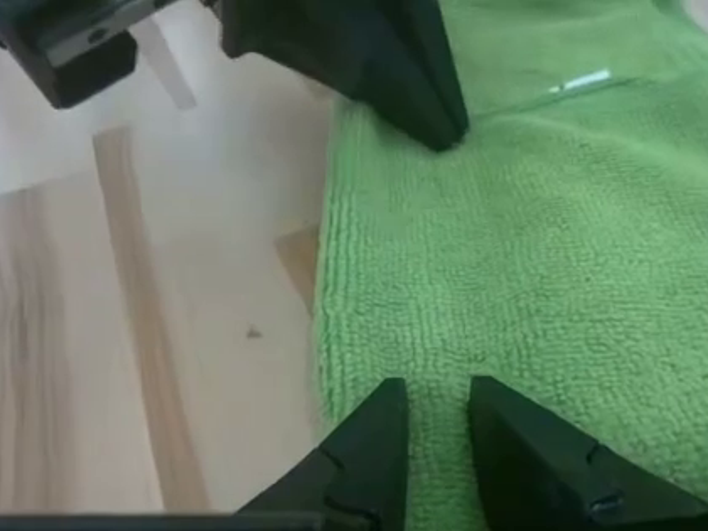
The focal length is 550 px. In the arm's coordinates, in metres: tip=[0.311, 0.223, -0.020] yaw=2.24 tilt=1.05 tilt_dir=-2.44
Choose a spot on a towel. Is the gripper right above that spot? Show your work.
Towel: pixel (606, 285)
Where the gripper would land: (441, 405)
Error right in the image: about 0.041 m
Error up in the image: about 0.030 m
Image right, in the arm's axes = (cos(yaw), sin(yaw)) = (cos(2.24), sin(2.24)) = (-0.620, 0.784)
Image up, in the arm's axes = (-sin(yaw), cos(yaw)) = (-0.784, -0.620)
Move = error right * image right + error up * image up = 0.041 * (-0.620, 0.784) + 0.030 * (-0.784, -0.620) = (-0.049, 0.014) m
New position = tip + move = (0.311, 0.223) + (-0.049, 0.014) = (0.262, 0.237) m
Distance to move = sqrt((-0.049)^2 + 0.014^2) = 0.051 m
Lined up (within 0.02 m)? 0.051 >= 0.02, so no
